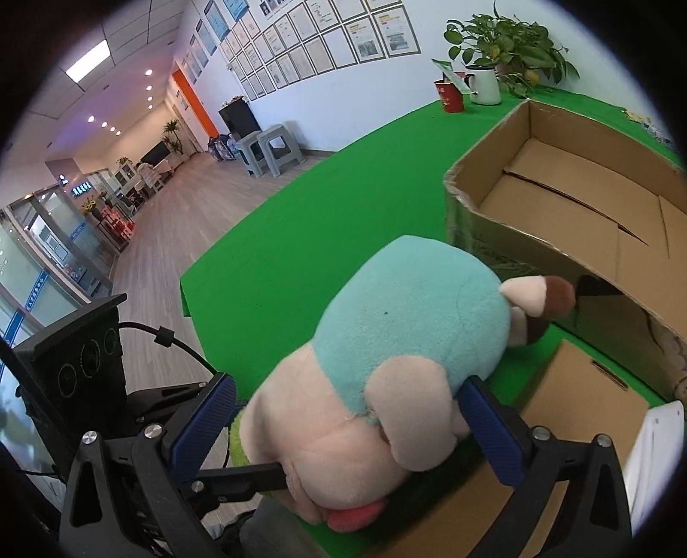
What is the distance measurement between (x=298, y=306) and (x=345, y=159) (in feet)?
0.951

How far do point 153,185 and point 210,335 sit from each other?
221.19 inches

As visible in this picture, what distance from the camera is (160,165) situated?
12.682ft

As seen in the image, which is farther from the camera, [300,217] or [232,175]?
[232,175]

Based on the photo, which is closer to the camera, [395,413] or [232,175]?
[395,413]

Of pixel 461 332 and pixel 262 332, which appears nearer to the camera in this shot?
pixel 461 332

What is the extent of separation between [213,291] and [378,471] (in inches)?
11.64

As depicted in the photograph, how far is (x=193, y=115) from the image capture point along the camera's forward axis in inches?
123.33

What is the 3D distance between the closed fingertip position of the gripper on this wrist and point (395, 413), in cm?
4.7

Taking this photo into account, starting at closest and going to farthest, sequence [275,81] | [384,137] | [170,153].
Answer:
1. [384,137]
2. [275,81]
3. [170,153]

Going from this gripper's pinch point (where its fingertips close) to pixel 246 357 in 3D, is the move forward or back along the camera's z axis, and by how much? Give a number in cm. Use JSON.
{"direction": "forward", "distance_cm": 9.7}

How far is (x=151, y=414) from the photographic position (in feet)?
0.511

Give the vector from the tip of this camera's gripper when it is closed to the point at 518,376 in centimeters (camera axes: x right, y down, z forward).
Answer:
(11.0, 1.6, 0.8)

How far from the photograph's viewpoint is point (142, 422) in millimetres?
143

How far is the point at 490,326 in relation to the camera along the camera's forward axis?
0.098 m

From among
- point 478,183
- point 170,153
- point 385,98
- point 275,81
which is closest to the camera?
point 478,183

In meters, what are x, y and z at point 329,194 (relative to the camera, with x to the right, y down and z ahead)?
(-0.020, -0.135, 0.340)

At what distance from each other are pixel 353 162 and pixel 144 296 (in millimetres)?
2143

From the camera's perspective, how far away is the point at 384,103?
1168 mm

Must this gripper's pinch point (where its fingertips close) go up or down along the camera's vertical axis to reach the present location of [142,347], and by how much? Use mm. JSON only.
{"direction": "down", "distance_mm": 319}

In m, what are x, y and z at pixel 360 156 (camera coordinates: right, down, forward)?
(0.026, -0.226, 0.387)

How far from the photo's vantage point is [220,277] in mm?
322

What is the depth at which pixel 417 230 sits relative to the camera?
240 millimetres

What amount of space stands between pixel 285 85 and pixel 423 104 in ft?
3.999

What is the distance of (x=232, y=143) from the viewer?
2.462 meters

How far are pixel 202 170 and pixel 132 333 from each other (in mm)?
3005

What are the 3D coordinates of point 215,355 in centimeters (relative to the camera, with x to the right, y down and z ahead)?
(-13.2, 6.2, 24.2)
